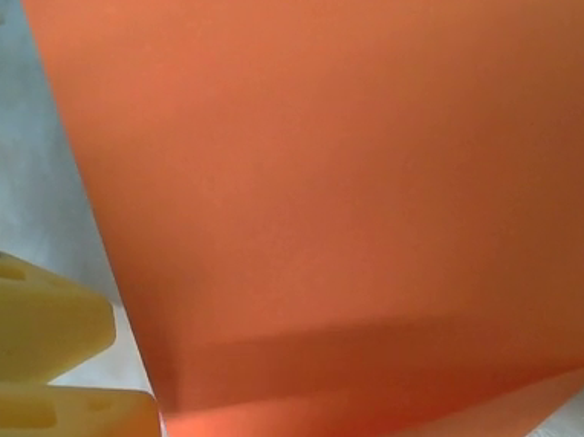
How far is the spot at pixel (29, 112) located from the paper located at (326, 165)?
13.3 centimeters
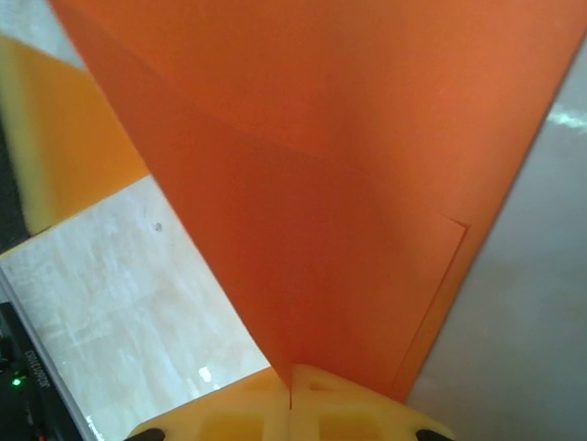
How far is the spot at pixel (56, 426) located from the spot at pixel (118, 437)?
10.1 centimeters
